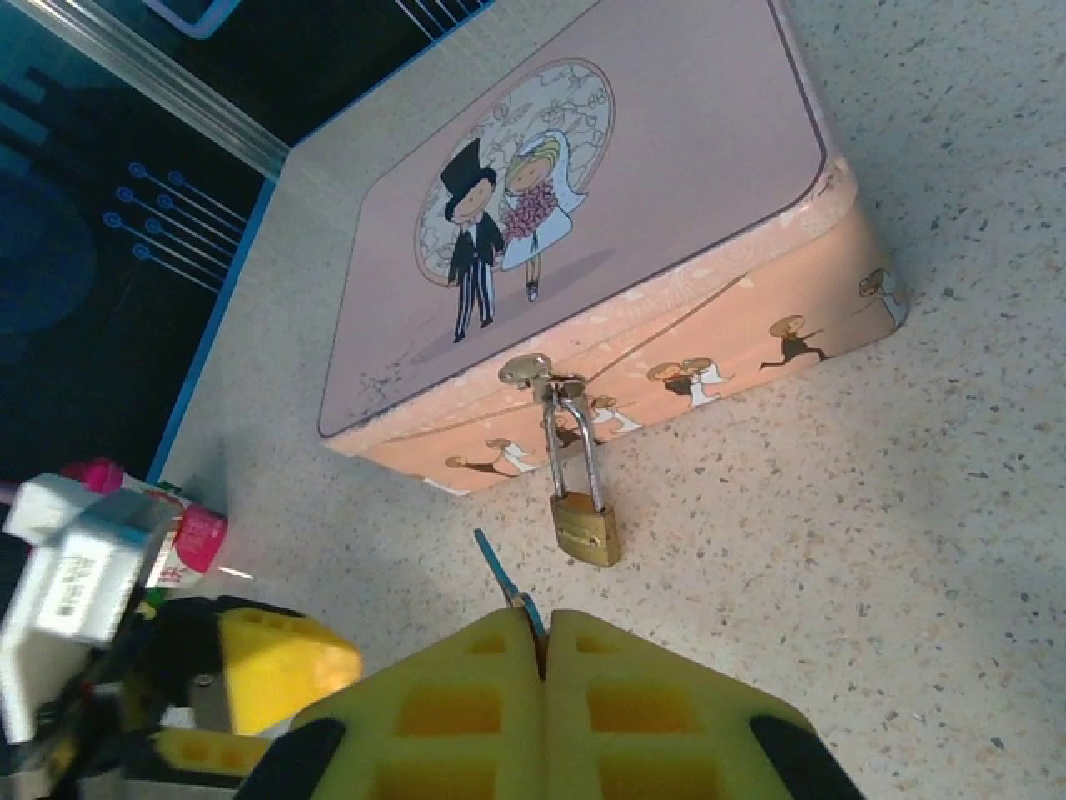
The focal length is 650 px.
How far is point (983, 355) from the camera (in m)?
0.215
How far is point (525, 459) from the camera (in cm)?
31.6
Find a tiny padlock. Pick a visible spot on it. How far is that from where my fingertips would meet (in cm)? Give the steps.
Where the fingertips would meet: pixel (545, 649), depth ≈ 9.3 cm
Tiny padlock: pixel (587, 532), depth ≈ 26.7 cm
Forward = object depth − fingertip depth = 26.7 − 9.3 = 17.4 cm
Right of the fingertips ≈ 2.0 cm
Down from the fingertips ≈ 1.7 cm
Total distance = √(forward² + right² + down²) = √(17.4² + 2.0² + 1.7²) = 17.6 cm
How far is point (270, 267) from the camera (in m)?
0.712
